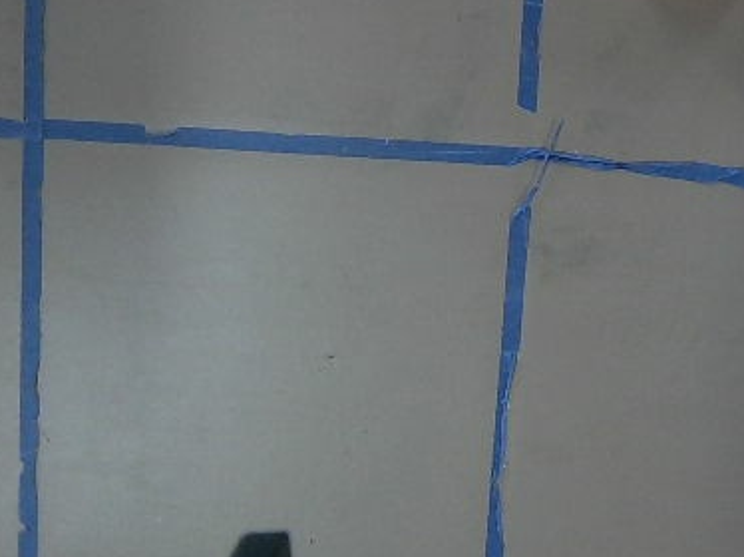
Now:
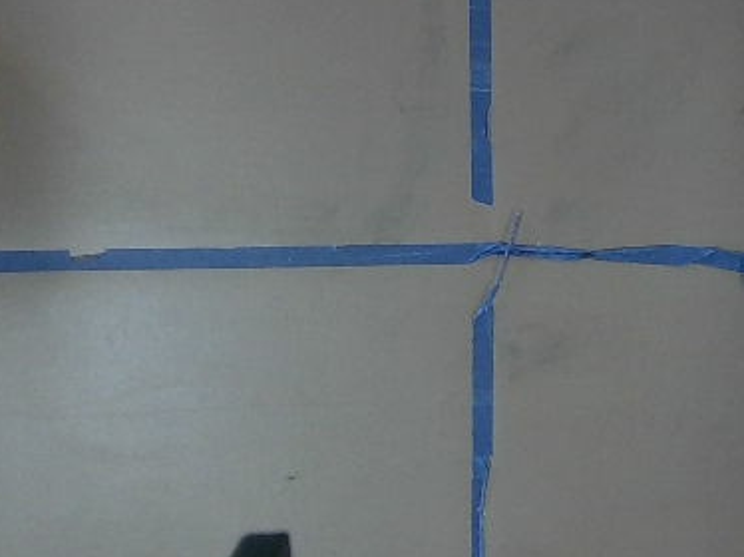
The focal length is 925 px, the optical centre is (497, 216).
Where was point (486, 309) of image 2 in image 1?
[523, 210]
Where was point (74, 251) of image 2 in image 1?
[150, 127]
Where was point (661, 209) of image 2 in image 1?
[693, 128]
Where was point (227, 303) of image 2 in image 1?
[285, 186]
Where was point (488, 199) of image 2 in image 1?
[532, 106]
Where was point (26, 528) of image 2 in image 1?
[81, 385]
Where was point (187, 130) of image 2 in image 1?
[262, 21]
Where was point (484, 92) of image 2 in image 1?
[536, 6]
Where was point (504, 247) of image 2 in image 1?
[544, 152]
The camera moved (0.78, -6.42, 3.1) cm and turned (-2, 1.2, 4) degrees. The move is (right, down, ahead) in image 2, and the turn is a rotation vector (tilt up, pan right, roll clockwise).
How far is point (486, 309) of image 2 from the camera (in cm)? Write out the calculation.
Same point in image 1: (523, 210)
Lens distortion: small
Corrected for the turn = (523, 210) rotated by (2, -1.2, -4) degrees = (502, 177)
Parallax in y = 177 − 309 = -132 px
Pixels from centre = 177 − 216 = -39 px
Depth = (focal length × move down − pixels from centre × move ahead) ÷ parallax = (925 × (-6.42) − (-39) × 3.1) ÷ (-132) = (-5938.5 − (-120.9)) ÷ (-132) = -5817.6 ÷ (-132) = 44.1 cm
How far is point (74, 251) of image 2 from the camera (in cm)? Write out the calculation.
Same point in image 1: (150, 127)
Lens distortion: small
Corrected for the turn = (150, 127) rotated by (2, -1.2, -4) degrees = (120, 119)
Parallax in y = 119 − 251 = -132 px
Pixels from centre = 119 − 216 = -97 px
Depth = (focal length × move down − pixels from centre × move ahead) ÷ parallax = (925 × (-6.42) − (-97) × 3.1) ÷ (-132) = (-5938.5 − (-300.7)) ÷ (-132) = -5637.8 ÷ (-132) = 42.7 cm
